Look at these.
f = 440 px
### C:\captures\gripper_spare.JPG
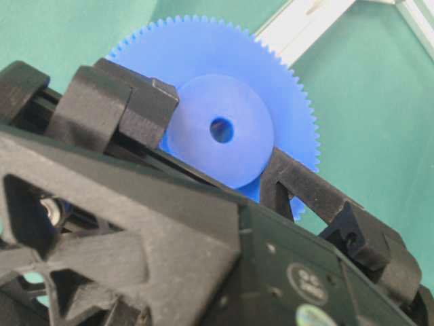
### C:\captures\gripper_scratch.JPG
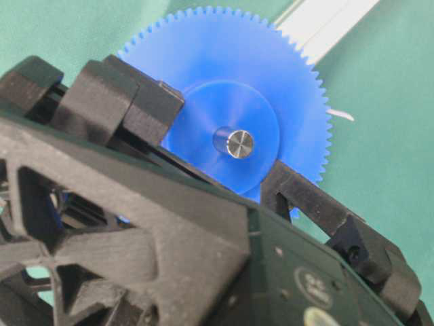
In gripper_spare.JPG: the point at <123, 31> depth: 287 millimeters
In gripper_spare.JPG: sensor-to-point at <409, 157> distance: 343 millimeters
